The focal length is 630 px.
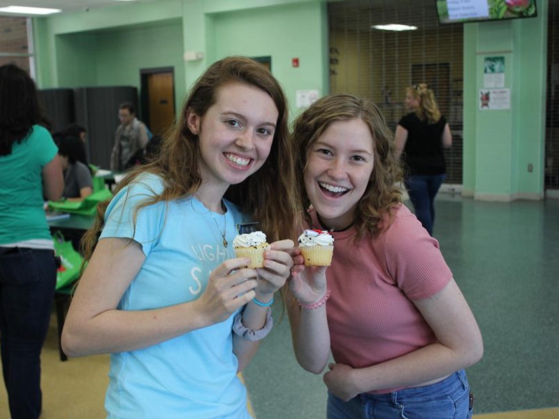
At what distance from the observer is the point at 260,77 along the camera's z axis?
142 centimetres

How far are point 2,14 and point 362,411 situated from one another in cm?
1425

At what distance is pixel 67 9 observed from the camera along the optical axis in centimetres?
1327

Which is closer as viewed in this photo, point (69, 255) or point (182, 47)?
point (69, 255)

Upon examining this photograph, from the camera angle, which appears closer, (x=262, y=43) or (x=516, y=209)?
(x=516, y=209)

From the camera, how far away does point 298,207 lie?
1632 mm

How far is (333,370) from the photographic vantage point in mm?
1662

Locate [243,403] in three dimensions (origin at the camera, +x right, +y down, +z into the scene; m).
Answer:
(-0.09, 0.46, 1.48)

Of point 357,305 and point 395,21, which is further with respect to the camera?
point 395,21

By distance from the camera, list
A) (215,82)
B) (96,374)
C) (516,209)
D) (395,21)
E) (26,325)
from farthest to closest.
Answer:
1. (395,21)
2. (516,209)
3. (96,374)
4. (26,325)
5. (215,82)

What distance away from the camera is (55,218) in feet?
14.9

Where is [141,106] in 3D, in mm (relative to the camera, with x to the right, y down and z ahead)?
(-3127, -2335, 14107)

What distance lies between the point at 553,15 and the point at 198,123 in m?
9.65

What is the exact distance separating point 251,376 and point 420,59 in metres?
8.48

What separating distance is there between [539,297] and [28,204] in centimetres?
378

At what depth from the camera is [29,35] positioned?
1434 centimetres

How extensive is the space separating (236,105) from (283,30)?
413 inches

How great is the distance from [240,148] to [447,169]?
390 inches

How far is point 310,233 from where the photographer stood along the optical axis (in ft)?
4.85

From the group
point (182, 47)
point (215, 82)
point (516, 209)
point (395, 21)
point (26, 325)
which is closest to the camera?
point (215, 82)

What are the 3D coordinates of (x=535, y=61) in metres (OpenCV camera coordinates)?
(3.85, -2.24, 9.49)

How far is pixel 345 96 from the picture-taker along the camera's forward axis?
1.61 meters

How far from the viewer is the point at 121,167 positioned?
32.2ft
